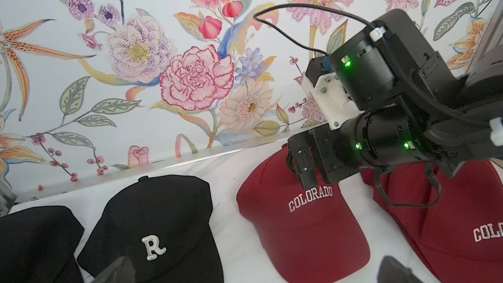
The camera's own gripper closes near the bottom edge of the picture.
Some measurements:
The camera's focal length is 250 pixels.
Straight-line distance, gripper fingertips to the black cap @ (153,228)?
A: 32 mm
B: 68 mm
C: 143 mm
D: 302 mm
-> D
Which way is the red cap @ (313,240), left or right of the gripper jaws?
A: right
B: left
-> A
